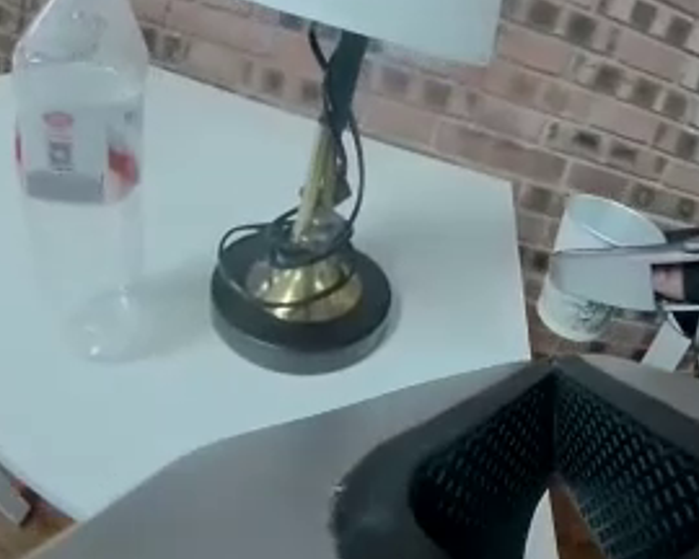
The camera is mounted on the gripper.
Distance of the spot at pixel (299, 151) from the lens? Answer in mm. Looks like 558 mm.
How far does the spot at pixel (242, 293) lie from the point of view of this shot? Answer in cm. It's 29.2 cm away.
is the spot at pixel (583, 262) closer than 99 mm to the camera no
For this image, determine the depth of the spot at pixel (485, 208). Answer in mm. I'd estimate 520 mm.
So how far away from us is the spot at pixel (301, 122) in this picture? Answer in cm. Estimated at 64.8 cm.
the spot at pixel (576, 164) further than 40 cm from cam yes
